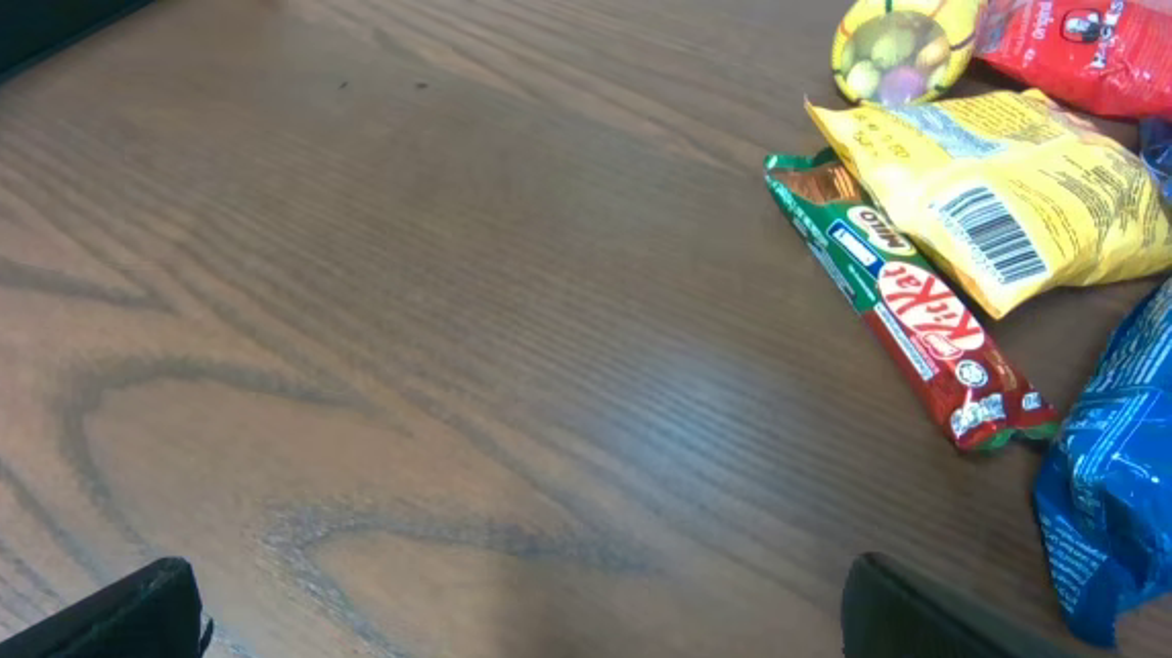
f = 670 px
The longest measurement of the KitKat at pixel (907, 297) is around 13.7 cm.
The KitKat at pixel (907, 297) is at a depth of 22.6 cm.
